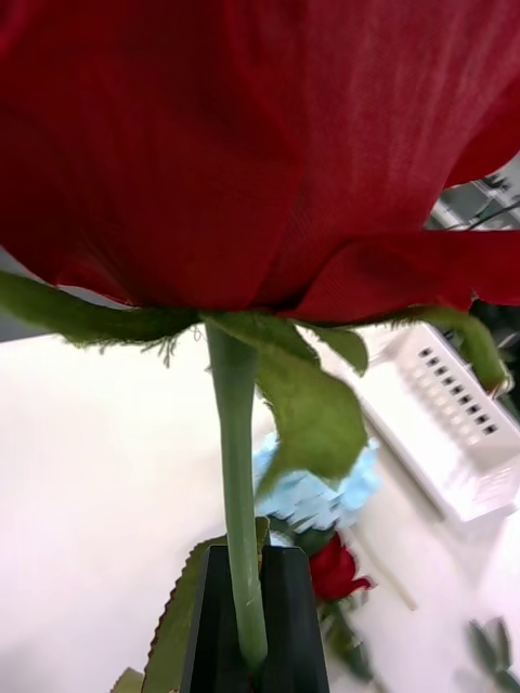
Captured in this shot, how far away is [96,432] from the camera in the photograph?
471 millimetres

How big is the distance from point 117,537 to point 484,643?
0.529 meters

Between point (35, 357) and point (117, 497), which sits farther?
point (35, 357)

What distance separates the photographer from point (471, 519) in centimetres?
66.1

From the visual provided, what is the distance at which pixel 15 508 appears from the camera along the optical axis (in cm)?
38.2

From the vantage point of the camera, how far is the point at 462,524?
2.194ft

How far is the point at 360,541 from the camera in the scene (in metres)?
0.581

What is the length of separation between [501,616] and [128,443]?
618mm

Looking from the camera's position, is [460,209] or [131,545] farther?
[460,209]

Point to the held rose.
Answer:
[250, 141]

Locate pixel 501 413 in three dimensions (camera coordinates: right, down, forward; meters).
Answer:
(0.490, 0.134, 0.850)

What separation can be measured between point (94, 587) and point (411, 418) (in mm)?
649

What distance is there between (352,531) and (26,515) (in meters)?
0.409

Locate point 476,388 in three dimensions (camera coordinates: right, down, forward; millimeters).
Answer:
(447, 85, 865)

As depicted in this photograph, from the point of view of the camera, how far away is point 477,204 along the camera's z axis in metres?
2.776

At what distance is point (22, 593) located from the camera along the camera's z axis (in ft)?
1.136

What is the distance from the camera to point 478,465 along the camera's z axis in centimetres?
85.6

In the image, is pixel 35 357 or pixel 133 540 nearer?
pixel 133 540
